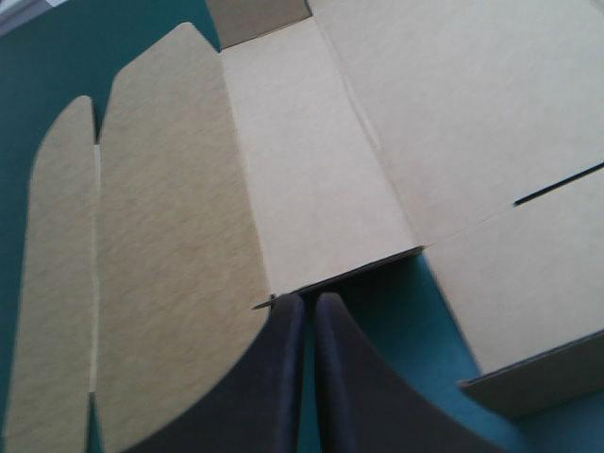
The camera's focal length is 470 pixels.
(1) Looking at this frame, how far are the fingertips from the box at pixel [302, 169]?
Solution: 24.1 centimetres
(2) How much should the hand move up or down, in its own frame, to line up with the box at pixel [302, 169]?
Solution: down: 2.8 centimetres
